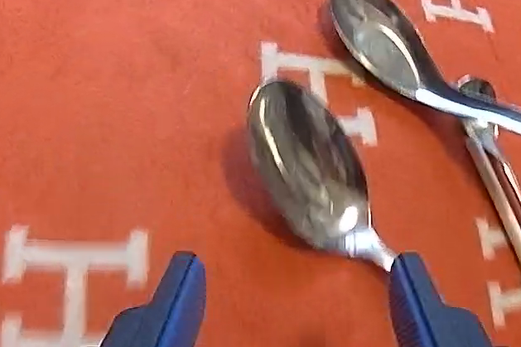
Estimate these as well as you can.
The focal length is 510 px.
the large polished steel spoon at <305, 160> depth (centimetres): 17
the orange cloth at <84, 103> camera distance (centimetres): 17
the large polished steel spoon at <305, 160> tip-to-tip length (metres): 0.07
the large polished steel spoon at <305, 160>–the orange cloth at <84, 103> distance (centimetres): 8
